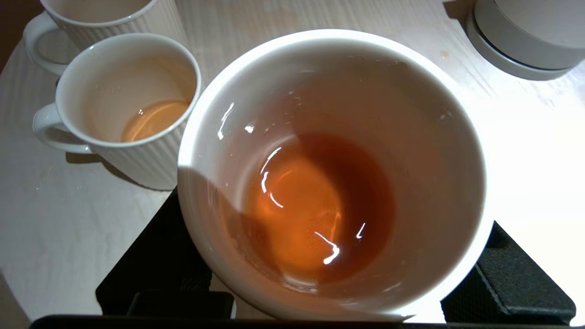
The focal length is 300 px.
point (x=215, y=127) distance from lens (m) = 0.096
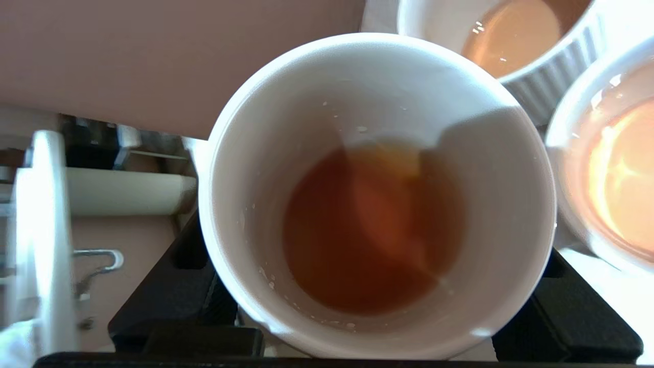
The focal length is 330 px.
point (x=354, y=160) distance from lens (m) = 0.131
